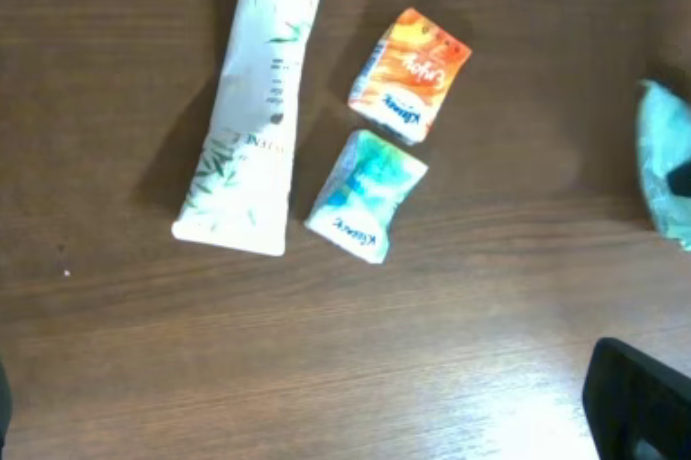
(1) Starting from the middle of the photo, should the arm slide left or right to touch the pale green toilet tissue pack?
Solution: right
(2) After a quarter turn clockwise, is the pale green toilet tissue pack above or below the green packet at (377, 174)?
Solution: below
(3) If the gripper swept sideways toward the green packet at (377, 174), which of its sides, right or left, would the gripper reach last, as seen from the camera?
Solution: right
